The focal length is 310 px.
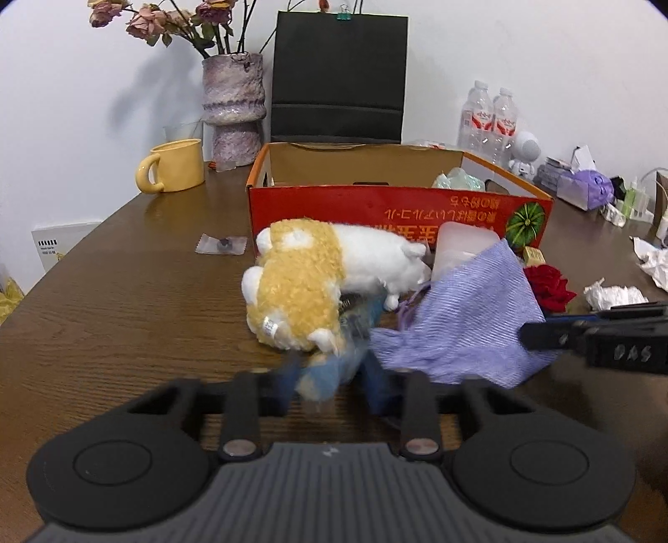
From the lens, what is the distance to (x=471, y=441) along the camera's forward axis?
2.29 inches

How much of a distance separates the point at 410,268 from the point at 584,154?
66.9 centimetres

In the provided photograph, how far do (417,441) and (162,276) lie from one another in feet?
0.885

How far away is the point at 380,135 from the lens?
558 mm

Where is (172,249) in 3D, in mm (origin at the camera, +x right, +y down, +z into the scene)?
(-171, -33, 303)

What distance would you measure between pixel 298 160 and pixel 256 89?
0.757 feet

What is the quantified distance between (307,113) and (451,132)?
360 mm

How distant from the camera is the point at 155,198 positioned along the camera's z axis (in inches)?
17.73

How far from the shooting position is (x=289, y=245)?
7.78 inches

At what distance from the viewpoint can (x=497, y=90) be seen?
0.582 m

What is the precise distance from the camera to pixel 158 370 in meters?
0.173

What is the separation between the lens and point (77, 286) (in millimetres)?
242

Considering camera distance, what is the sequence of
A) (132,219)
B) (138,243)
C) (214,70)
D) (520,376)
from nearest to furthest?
(520,376), (138,243), (132,219), (214,70)

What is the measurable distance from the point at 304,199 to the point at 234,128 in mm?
413

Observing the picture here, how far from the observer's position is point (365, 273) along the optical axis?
209mm

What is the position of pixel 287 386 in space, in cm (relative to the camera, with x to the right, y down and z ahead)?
(-1.5, 3.5, 9.7)

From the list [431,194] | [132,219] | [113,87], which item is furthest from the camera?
[113,87]

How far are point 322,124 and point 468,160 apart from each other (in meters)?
0.278

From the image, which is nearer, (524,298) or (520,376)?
(520,376)

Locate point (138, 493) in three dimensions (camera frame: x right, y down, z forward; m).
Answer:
(-0.035, 0.039, 0.039)

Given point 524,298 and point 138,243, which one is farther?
point 138,243

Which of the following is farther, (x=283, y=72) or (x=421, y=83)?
(x=421, y=83)

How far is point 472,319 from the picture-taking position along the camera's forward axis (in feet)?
0.598
